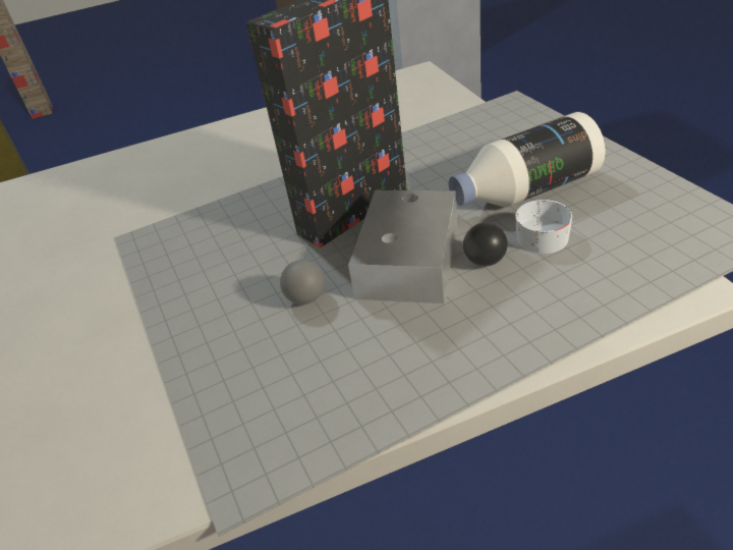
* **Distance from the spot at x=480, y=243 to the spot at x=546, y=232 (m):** 0.063 m
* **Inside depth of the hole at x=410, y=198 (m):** 0.008 m
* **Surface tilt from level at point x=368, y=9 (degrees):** 90 deg
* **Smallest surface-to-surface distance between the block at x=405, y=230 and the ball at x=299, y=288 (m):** 0.025 m
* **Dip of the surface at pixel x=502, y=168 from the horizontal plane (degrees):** 52 deg
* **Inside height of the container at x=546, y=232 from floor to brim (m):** 0.020 m
